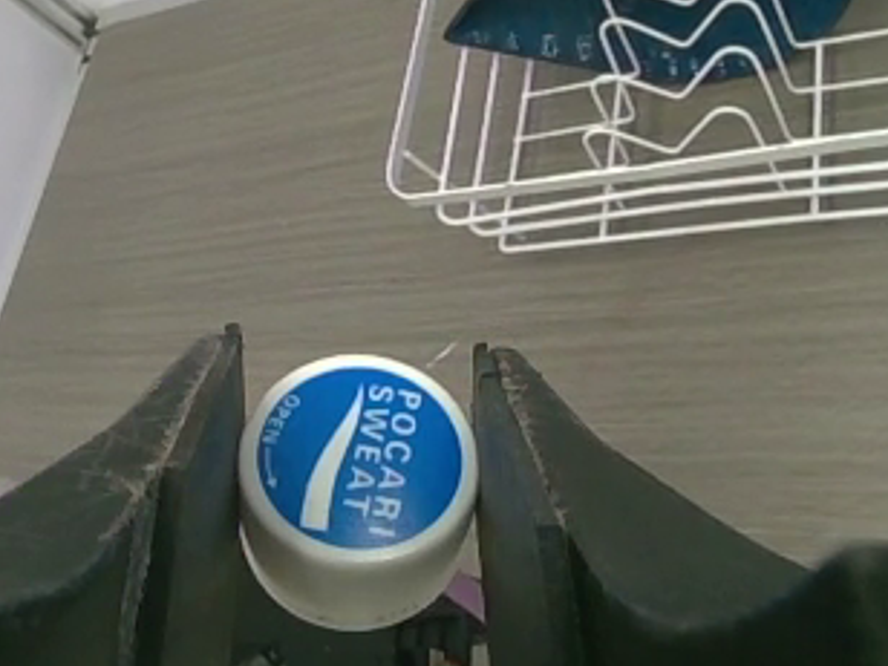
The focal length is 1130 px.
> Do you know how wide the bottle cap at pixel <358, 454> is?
2.6 cm wide.
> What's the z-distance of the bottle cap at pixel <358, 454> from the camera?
13.2 cm from the camera.
